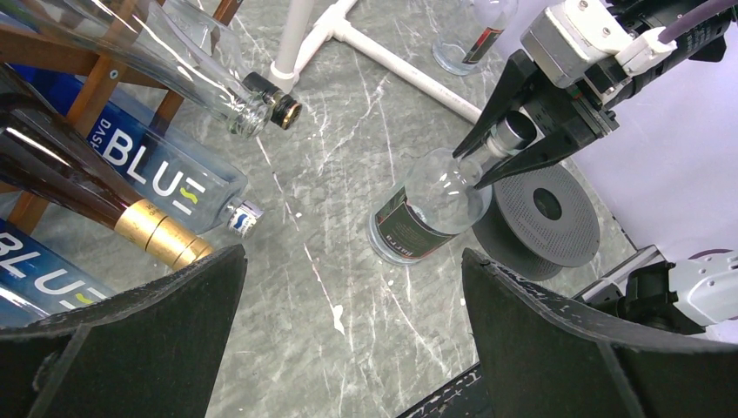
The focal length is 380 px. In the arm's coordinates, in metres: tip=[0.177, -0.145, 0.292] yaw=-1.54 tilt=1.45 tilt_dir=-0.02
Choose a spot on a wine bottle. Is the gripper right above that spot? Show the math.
Wine bottle: pixel (52, 165)
Where the gripper would land: (249, 363)
Error right in the picture ≈ -0.163 m
Error up in the picture ≈ 0.087 m
Picture right, in the arm's axes = (cos(yaw), sin(yaw)) = (cos(-1.54), sin(-1.54)) = (0.031, -1.000)
Picture up, in the arm's axes = (-sin(yaw), cos(yaw)) = (1.000, 0.031)
Move = error right × picture right + error up × picture up = -0.163 × (0.031, -1.000) + 0.087 × (1.000, 0.031) = (0.082, 0.166) m
Goal = tip + move = (0.177, -0.145) + (0.082, 0.166) = (0.259, 0.021) m
Length of the move = √(0.082² + 0.166²) = 0.185 m
Lined up (within 0.02 m)? 0.185 ≥ 0.02, so no
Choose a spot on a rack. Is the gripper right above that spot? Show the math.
Rack: pixel (57, 57)
Where the gripper would land: (249, 363)
Error right in the picture ≈ -0.176 m
Error up in the picture ≈ 0.151 m
Picture right, in the arm's axes = (cos(yaw), sin(yaw)) = (cos(-1.54), sin(-1.54)) = (0.031, -1.000)
Picture up, in the arm's axes = (-sin(yaw), cos(yaw)) = (1.000, 0.031)
Move = error right × picture right + error up × picture up = -0.176 × (0.031, -1.000) + 0.151 × (1.000, 0.031) = (0.146, 0.181) m
Goal = tip + move = (0.177, -0.145) + (0.146, 0.181) = (0.323, 0.036) m
Length of the move = √(0.146² + 0.181²) = 0.233 m
Lined up (within 0.02 m)? 0.233 ≥ 0.02, so no
